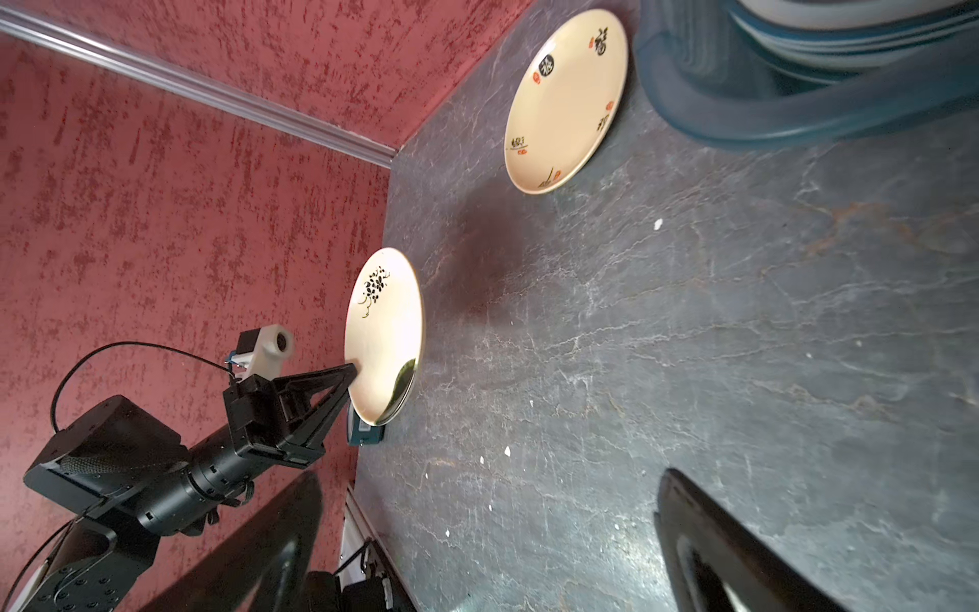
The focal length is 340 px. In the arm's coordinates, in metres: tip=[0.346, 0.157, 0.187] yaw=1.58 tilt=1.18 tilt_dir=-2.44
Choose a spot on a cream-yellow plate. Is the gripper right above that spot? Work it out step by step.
Cream-yellow plate: pixel (569, 92)
Going straight down, the gripper lands at: (745, 454)
Error right in the picture ≈ -0.078 m
Error up in the picture ≈ 0.300 m
Picture right, in the arm's axes = (cos(yaw), sin(yaw)) = (cos(1.58), sin(1.58)) = (-0.009, 1.000)
Picture up, in the arm's axes = (-sin(yaw), cos(yaw)) = (-1.000, -0.009)
Move = error right × picture right + error up × picture up = -0.078 × (-0.009, 1.000) + 0.300 × (-1.000, -0.009) = (-0.299, -0.081) m
Goal = tip + move = (0.346, 0.157) + (-0.299, -0.081) = (0.047, 0.076) m
Distance to move = √((-0.299)² + (-0.081)²) = 0.310 m
Lined up (within 0.02 m)? 0.310 ≥ 0.02, so no
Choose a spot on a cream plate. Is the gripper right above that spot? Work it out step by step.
Cream plate: pixel (385, 313)
Going straight down, the gripper lands at: (745, 454)
Error right in the picture ≈ -0.230 m
Error up in the picture ≈ 0.110 m
Picture right, in the arm's axes = (cos(yaw), sin(yaw)) = (cos(1.58), sin(1.58)) = (-0.009, 1.000)
Picture up, in the arm's axes = (-sin(yaw), cos(yaw)) = (-1.000, -0.009)
Move = error right × picture right + error up × picture up = -0.230 × (-0.009, 1.000) + 0.110 × (-1.000, -0.009) = (-0.108, -0.231) m
Goal = tip + move = (0.346, 0.157) + (-0.108, -0.231) = (0.238, -0.074) m
Distance to move = √((-0.108)² + (-0.231)²) = 0.255 m
Lined up (within 0.02 m)? 0.255 ≥ 0.02, so no
